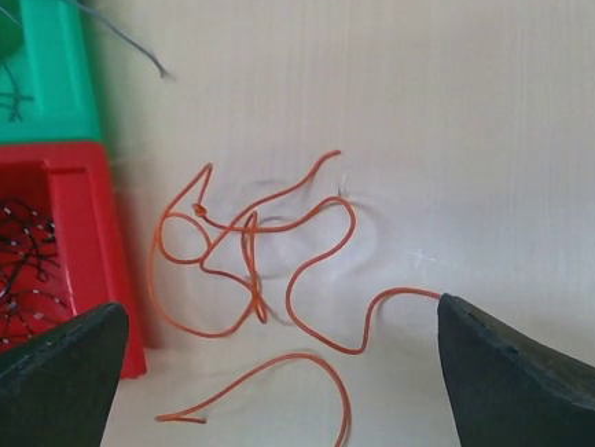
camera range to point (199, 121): 11.3in
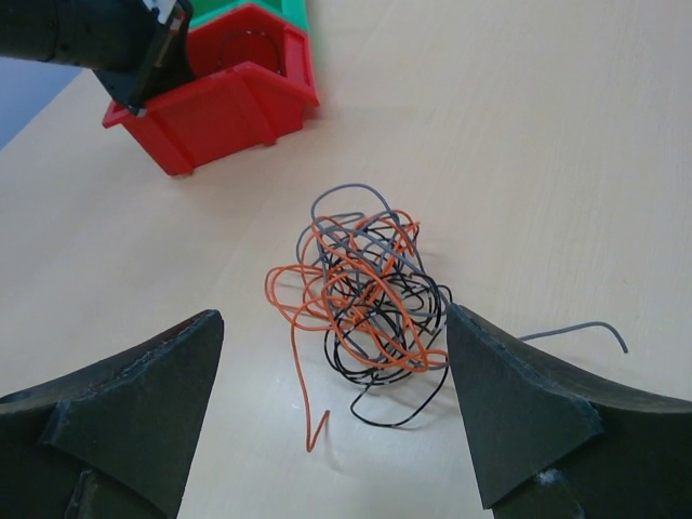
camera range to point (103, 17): 11.5in
